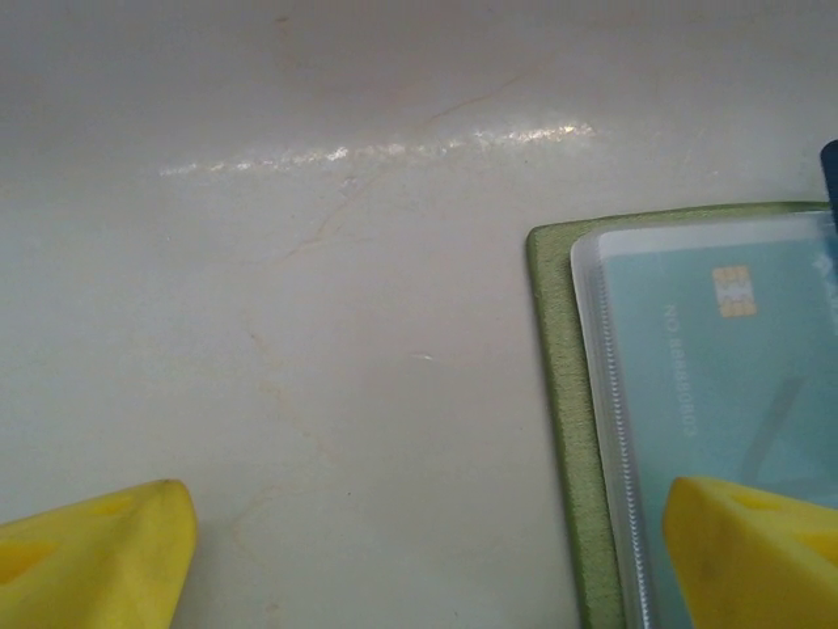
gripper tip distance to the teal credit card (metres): 0.072
